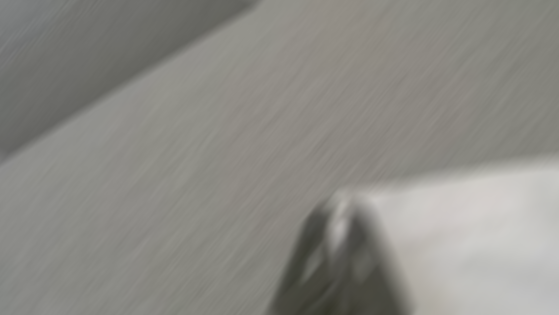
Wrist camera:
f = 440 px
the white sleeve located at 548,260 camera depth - 113 millimeters
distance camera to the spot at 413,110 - 160 millimeters
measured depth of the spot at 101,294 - 148 millimeters
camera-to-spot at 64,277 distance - 155 millimeters
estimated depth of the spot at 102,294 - 148 millimeters
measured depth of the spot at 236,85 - 192 millimeters
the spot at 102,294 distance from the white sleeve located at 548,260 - 140 millimeters
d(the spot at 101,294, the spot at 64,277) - 17 millimeters
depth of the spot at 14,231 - 175 millimeters
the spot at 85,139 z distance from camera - 200 millimeters
